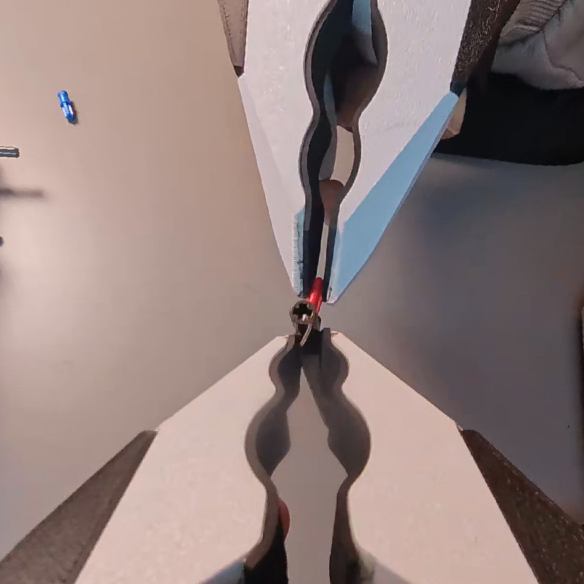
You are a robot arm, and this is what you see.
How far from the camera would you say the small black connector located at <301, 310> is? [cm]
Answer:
It's 15.0 centimetres away.
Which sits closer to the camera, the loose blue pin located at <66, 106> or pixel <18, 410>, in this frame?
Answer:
I'd say pixel <18, 410>.
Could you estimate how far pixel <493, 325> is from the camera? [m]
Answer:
Pixel <493, 325> sits about 0.245 metres away.
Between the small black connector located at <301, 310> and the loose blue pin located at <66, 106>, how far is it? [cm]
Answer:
My estimate is 20.1 centimetres.
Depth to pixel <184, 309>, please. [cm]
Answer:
That's 23.2 centimetres.
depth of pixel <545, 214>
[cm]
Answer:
28.9 centimetres.
